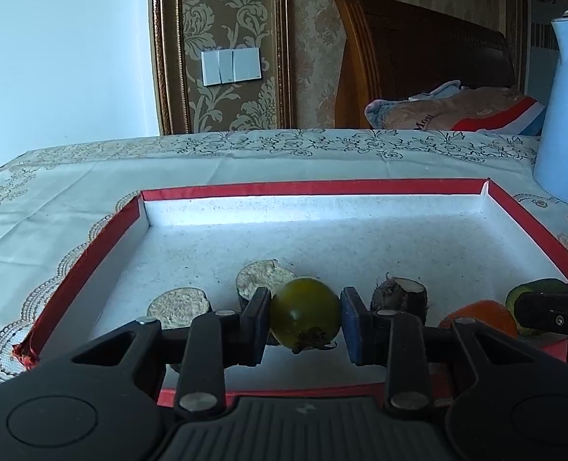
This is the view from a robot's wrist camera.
depth check: the point at (138,154) vs the point near (303,313), which is farther the point at (138,154)
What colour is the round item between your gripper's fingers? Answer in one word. Green
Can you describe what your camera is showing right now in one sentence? A black gripper is at a round greenish item over a white tray with a red rim, which holds several other small items and sits on a patterned pale cloth.
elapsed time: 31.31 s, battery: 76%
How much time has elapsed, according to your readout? The elapsed time is 31.31 s.
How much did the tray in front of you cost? I can't tell the tray's price from a photo.
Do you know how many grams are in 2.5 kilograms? 2,500 grams
